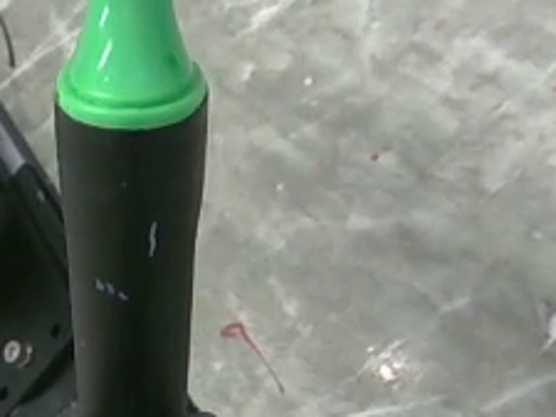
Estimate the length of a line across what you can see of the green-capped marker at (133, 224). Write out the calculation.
Actual size ≈ 1.4 cm
Edges: (65, 224), (196, 224)
Size in the image = 196 - 65 = 131 px
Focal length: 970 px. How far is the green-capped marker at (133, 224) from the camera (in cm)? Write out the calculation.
Distance from the camera = focal length * actual size / size in the image = 970 * 1.4 / 131 = 10.4 cm
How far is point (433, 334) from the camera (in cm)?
31.8
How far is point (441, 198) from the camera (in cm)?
33.0
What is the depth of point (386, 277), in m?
0.336
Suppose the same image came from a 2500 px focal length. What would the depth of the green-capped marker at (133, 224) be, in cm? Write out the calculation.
Distance from the camera = focal length * actual size / size in the image = 2500 * 1.4 / 131 = 26.7 cm
